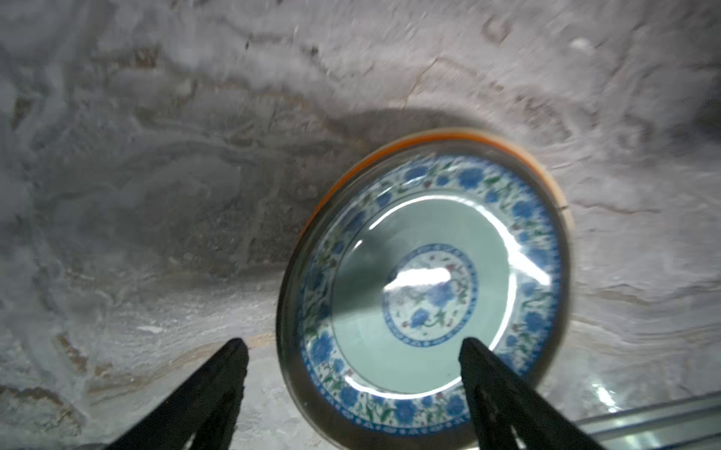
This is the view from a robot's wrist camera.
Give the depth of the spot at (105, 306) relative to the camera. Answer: It's roughly 12.7 cm from the lens.
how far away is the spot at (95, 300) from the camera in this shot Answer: 12.5 cm or so.
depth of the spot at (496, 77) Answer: Roughly 13.1 cm.
